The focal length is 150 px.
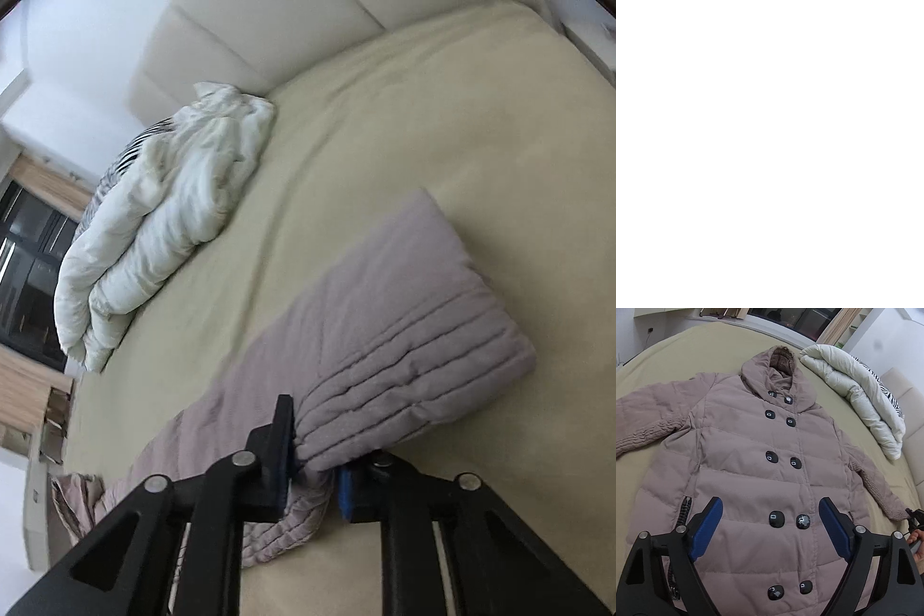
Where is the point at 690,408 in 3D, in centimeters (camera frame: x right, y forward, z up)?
(-15.4, 24.2, 10.4)

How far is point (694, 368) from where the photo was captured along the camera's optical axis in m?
0.34

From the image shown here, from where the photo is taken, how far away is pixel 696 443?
0.21 metres

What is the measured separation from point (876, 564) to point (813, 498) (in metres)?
0.28

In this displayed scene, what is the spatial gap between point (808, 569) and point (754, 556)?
95 millimetres

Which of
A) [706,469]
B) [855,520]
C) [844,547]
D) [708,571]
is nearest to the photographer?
[844,547]

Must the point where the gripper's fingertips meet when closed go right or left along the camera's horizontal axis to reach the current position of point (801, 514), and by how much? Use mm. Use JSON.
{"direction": "right", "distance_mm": 49}

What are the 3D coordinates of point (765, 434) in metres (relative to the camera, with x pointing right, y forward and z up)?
(-0.008, 0.293, 0.055)

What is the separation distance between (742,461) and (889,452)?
0.81m

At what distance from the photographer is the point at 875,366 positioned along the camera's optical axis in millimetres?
1593

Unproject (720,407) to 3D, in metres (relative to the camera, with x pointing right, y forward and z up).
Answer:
(-0.101, 0.274, 0.110)

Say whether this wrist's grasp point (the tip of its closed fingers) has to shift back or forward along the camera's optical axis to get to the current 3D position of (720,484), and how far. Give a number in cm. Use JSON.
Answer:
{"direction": "forward", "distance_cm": 6.6}

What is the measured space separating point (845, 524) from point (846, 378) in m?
0.95

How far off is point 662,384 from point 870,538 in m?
0.41

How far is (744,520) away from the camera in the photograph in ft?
0.60

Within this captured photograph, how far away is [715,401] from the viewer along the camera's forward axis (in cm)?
27.7

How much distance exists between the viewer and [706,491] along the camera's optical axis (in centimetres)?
18.3

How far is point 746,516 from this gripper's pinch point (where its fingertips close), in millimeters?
78

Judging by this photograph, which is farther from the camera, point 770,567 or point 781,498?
point 781,498

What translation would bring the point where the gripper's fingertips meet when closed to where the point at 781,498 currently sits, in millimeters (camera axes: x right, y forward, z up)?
(17, 94, -22)

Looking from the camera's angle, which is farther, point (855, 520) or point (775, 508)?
point (855, 520)

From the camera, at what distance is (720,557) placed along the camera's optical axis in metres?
0.15

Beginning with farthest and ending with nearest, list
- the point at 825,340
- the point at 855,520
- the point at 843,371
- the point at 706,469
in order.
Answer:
the point at 825,340, the point at 843,371, the point at 855,520, the point at 706,469

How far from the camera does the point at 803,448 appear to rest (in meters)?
0.32

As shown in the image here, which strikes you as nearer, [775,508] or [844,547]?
[844,547]

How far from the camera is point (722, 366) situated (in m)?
0.40

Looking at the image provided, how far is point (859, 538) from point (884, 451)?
2.746ft
